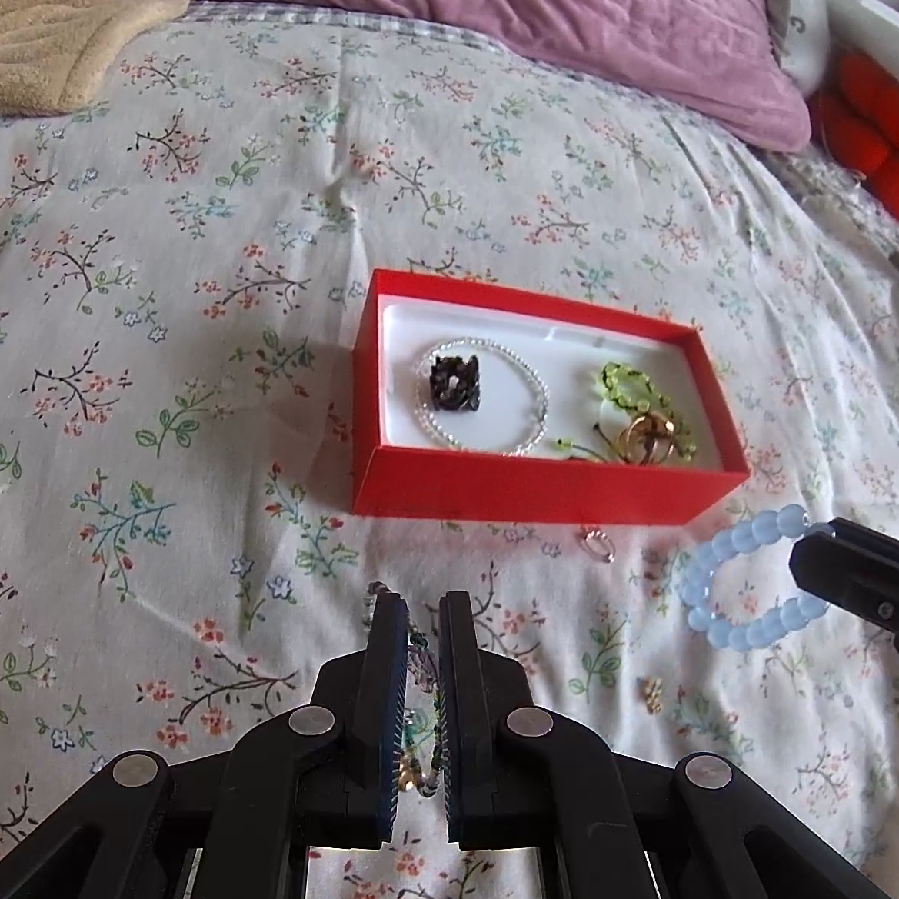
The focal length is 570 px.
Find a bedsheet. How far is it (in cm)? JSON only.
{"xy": [89, 540], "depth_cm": 20.0}
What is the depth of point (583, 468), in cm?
21.9
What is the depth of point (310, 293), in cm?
29.1
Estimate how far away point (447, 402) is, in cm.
23.2
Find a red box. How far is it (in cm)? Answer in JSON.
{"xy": [397, 481], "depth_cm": 21.9}
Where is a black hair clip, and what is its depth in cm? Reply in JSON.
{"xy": [452, 377], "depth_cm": 23.7}
